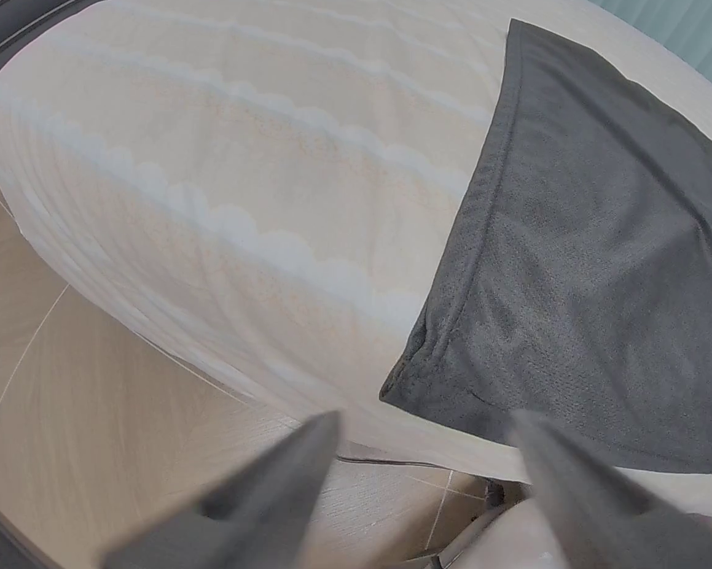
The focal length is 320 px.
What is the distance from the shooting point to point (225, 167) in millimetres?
146

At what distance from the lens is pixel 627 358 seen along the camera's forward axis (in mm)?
118

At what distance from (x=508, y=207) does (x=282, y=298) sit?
11.9cm

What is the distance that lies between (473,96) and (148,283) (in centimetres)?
24.8

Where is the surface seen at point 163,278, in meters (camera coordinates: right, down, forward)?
(-0.103, -0.002, 0.162)

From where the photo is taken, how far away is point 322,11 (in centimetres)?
24.2

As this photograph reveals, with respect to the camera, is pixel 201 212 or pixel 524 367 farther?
pixel 201 212

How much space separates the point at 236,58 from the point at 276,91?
0.182 ft

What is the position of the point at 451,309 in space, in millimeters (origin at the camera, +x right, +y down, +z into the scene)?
(39, 11, 127)

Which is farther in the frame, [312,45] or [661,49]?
[661,49]

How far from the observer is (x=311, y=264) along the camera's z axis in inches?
5.25

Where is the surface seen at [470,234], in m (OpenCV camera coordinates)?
(0.053, -0.023, 0.140)

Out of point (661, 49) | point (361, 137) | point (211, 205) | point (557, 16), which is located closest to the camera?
point (211, 205)

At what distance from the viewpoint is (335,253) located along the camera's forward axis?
134 millimetres

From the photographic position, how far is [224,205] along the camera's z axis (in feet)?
0.460

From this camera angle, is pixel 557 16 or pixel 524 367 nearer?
pixel 524 367

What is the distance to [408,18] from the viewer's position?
0.258 meters

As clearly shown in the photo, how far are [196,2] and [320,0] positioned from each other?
128 millimetres

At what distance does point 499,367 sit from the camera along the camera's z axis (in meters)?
0.121

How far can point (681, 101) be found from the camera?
0.312 m

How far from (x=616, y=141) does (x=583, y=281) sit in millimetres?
165

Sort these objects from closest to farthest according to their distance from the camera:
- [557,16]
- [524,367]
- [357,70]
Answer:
[524,367] → [357,70] → [557,16]

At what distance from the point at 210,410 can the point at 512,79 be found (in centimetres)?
62.0
